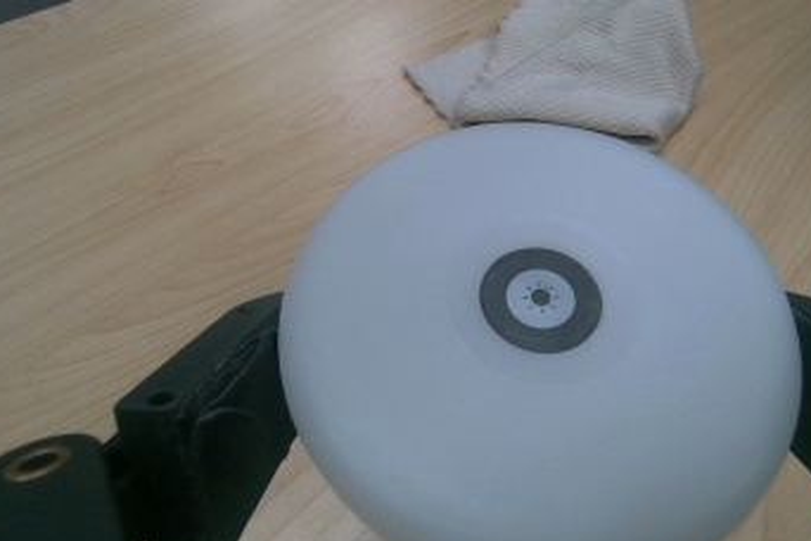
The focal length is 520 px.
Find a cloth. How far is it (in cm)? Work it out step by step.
Position in the image: (586, 65)
Opposite edges: (409, 74), (698, 74)
Apparent span = 698 - 409 = 289 px
Real span ≈ 16.1 cm
Distance = focal length * real span / apparent span = 520 * 16.1 / 289 = 29.0 cm
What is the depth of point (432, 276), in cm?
7.5
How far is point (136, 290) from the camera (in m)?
0.215
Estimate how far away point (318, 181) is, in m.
0.252
